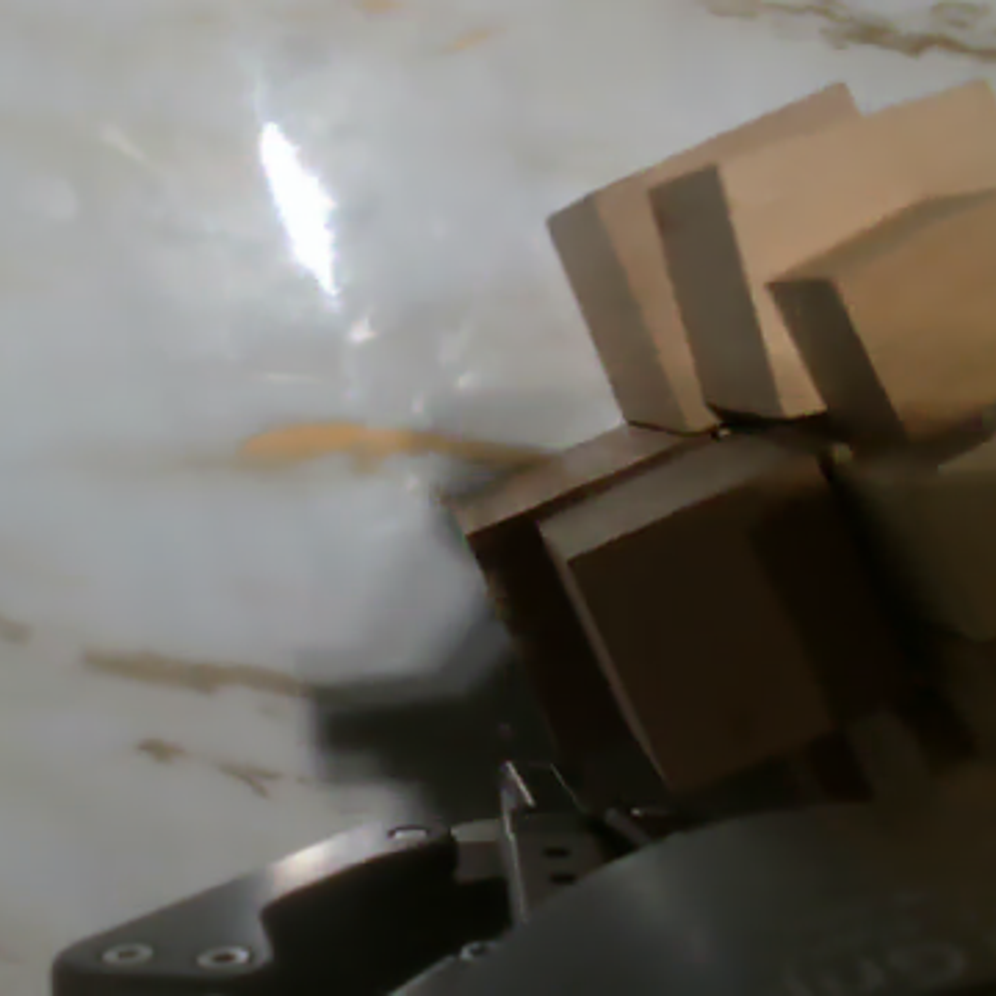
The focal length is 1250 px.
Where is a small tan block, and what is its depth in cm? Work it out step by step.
Position in the image: (922, 314)
Endpoints: (883, 222), (968, 418)
Apparent span = sqrt((968 - 883)^2 + (418 - 222)^2) = 214 px
Actual span ≈ 3.6 cm
Depth = focal length * actual span / apparent span = 1250 * 3.6 / 214 = 21.0 cm
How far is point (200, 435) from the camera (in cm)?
33.9
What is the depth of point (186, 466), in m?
0.340
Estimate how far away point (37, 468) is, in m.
0.341
